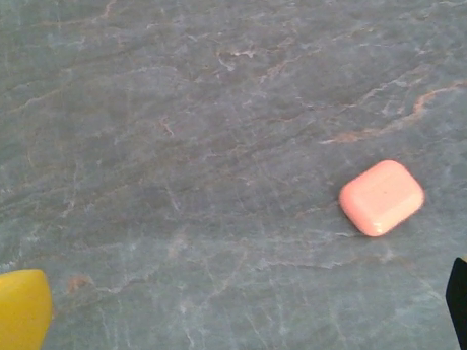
Edge to edge, how wide is the coral case?

60 millimetres

